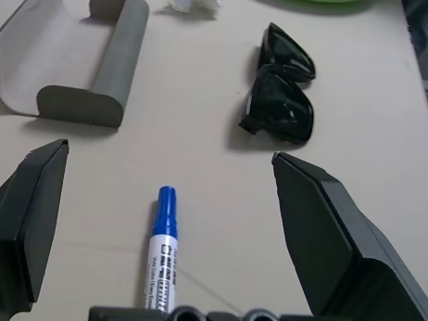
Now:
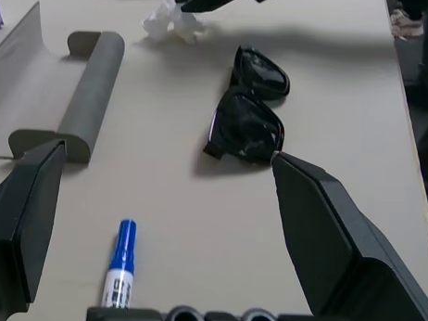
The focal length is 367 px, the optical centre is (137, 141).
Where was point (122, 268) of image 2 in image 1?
[167, 233]
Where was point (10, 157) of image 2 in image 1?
[36, 115]
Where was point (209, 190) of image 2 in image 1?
[244, 163]
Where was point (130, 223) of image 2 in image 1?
[170, 189]
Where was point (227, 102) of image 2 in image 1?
[261, 79]
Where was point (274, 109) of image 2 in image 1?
[304, 90]
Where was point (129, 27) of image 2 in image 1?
out of view
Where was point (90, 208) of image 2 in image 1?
[124, 172]
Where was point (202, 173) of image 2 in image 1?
[236, 147]
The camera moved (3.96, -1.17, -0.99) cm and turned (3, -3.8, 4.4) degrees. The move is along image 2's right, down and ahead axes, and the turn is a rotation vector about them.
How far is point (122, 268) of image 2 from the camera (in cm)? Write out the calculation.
In image 1: (167, 233)
Lens distortion: small
With the camera's turn undone = (167, 233) rotated by (-3, 3.8, -4.4) degrees = (200, 251)
Shift in x = 200 - 122 = 78 px
Pixels from centre = 200 - 137 = 63 px
Depth = (focal length * move right - pixels from centre * move ahead) / shift = (367 * 3.96 - 63 * (-0.99)) / 78 = (1453.32 - (-62.37)) / 78 = 1515.69 / 78 = 19.4 cm
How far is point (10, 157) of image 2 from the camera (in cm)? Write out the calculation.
In image 1: (36, 115)
Lens distortion: small
With the camera's turn undone = (36, 115) rotated by (-3, 3.8, -4.4) degrees = (61, 141)
Shift in x = 61 - 10 = 51 px
Pixels from centre = 61 - 137 = -76 px
Depth = (focal length * move right - pixels from centre * move ahead) / shift = (367 * 3.96 - (-76) * (-0.99)) / 51 = (1453.32 - 75.24) / 51 = 1378.08 / 51 = 27.0 cm
